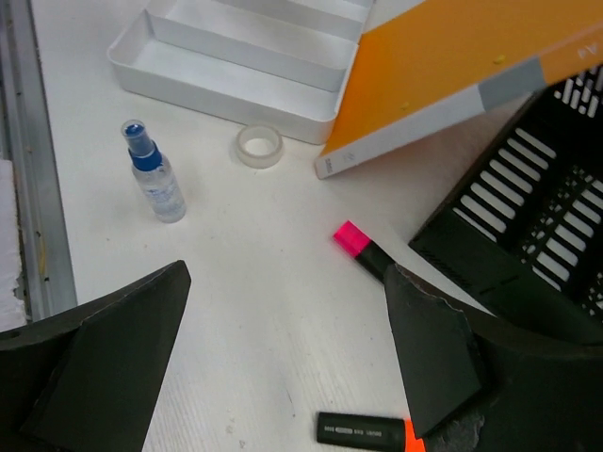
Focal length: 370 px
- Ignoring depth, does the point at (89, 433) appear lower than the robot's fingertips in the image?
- Yes
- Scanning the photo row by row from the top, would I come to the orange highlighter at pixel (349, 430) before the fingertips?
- No
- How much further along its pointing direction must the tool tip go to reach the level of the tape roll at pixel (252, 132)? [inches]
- About 10.7 inches
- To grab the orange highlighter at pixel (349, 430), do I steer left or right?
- Right
